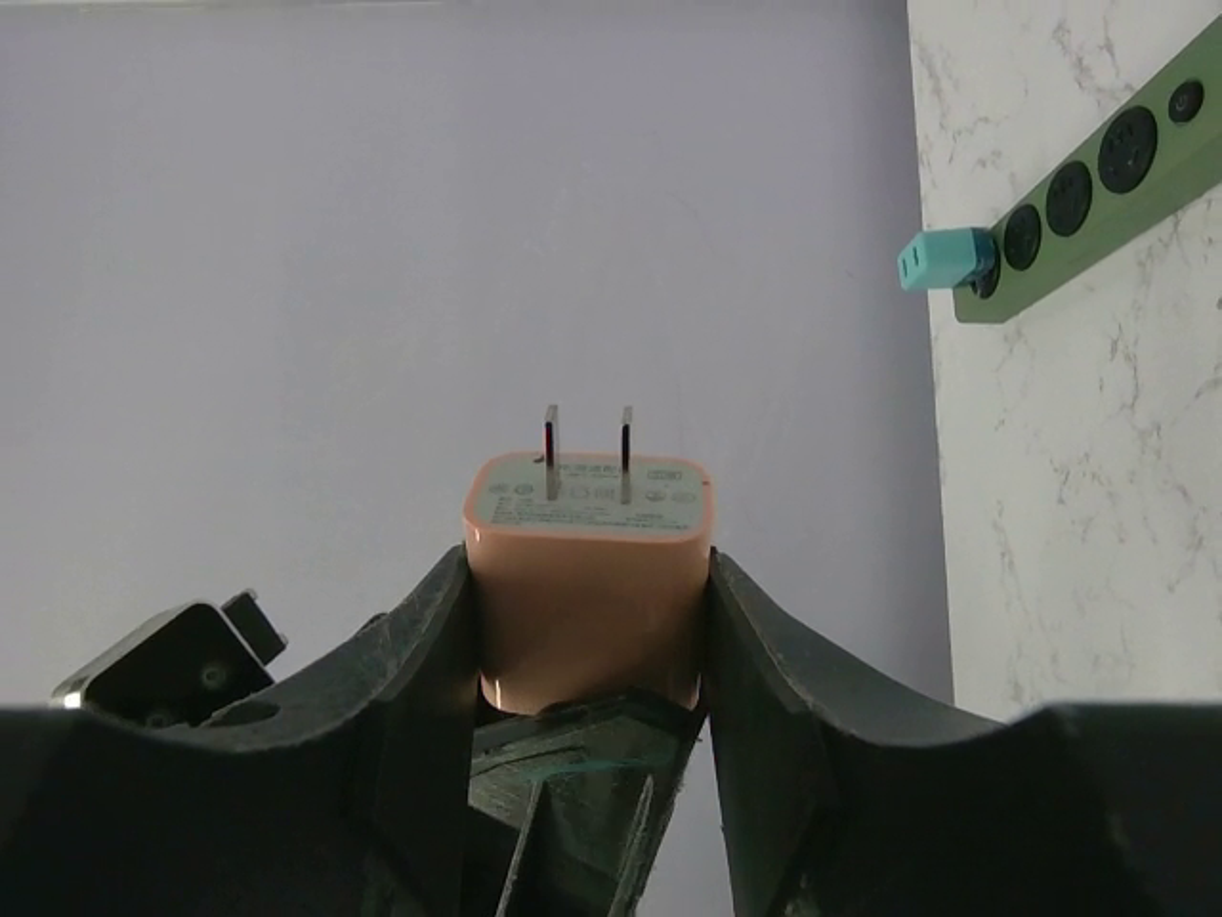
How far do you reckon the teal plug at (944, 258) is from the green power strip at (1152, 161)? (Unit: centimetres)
13.5
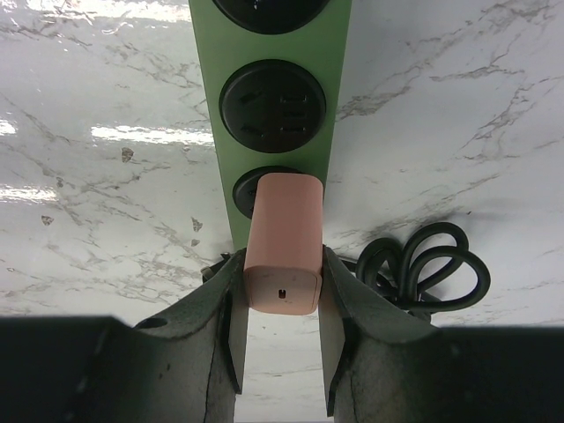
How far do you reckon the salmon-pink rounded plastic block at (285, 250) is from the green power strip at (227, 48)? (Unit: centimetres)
6.6
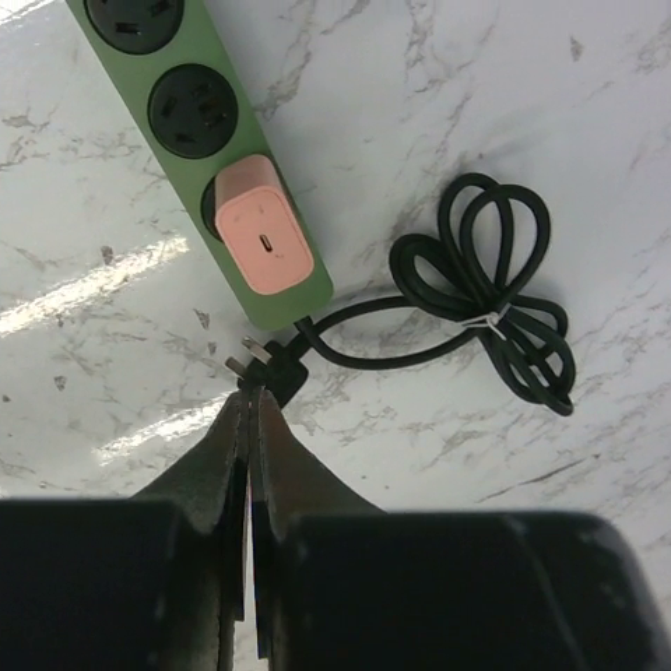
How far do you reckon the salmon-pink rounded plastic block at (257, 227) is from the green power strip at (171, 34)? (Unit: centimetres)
8.2
